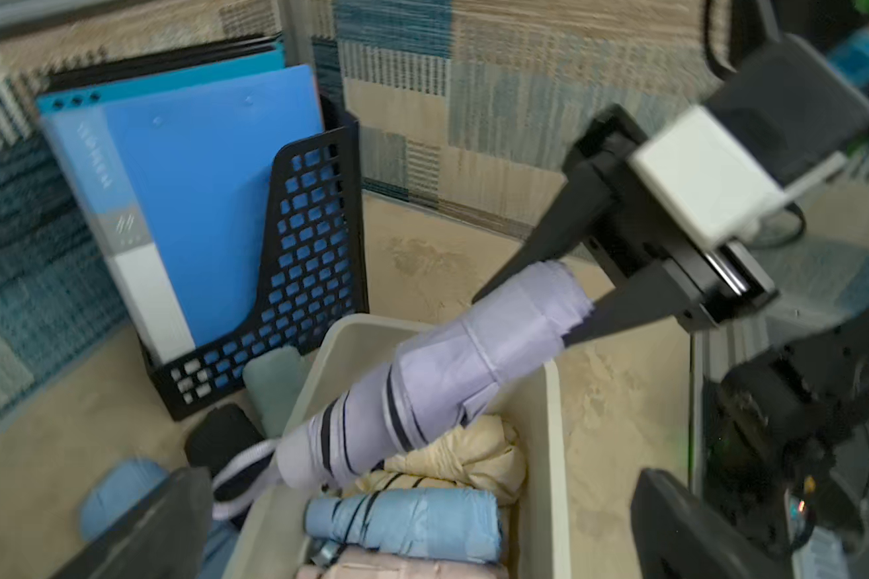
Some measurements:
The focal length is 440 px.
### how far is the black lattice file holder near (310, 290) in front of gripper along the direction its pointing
About 379 millimeters

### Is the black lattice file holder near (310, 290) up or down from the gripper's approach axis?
Down

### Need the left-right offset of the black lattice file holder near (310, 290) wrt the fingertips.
134 millimeters to the left

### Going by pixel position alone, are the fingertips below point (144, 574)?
No

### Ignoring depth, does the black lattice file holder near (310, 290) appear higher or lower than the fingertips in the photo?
Higher

